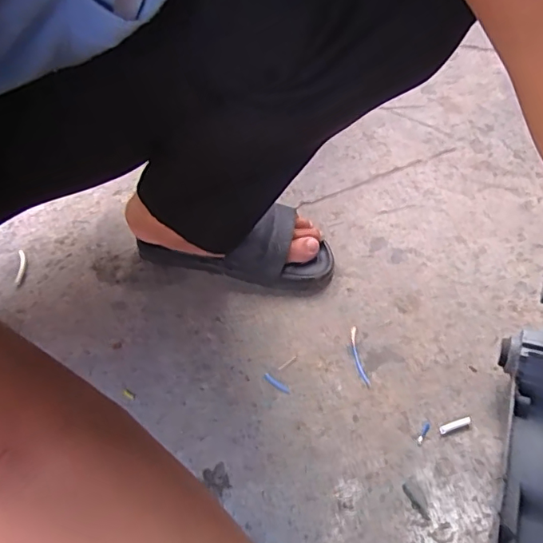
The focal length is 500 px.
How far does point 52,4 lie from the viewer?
241 millimetres

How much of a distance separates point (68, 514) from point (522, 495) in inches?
15.72

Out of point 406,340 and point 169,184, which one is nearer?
point 169,184

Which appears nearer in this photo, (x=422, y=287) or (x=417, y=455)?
(x=417, y=455)

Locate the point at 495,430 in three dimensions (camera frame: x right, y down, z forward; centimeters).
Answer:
(22.7, 16.0, 50.2)

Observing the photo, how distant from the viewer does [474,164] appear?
2.551 ft

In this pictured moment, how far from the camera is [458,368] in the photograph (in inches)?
21.60

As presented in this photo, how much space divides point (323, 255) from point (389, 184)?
0.186 meters

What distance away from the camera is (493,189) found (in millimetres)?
735

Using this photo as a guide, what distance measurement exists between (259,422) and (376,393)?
131 mm

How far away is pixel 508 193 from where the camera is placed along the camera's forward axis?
729mm

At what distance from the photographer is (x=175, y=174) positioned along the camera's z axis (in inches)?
19.41

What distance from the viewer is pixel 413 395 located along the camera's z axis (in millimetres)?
534

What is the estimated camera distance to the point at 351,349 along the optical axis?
574 mm

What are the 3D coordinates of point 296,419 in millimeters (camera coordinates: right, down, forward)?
(26, 156, 522)

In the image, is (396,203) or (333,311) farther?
(396,203)

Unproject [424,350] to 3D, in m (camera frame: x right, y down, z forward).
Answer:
(0.174, 0.090, 0.565)

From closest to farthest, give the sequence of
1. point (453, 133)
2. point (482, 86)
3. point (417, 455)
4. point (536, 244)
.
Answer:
point (417, 455) → point (536, 244) → point (453, 133) → point (482, 86)

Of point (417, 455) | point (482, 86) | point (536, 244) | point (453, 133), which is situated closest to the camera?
point (417, 455)

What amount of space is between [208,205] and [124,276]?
0.225 meters

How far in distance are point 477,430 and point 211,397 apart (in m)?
0.278

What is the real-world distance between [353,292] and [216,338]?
0.181m

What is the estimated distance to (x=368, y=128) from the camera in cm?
84.4
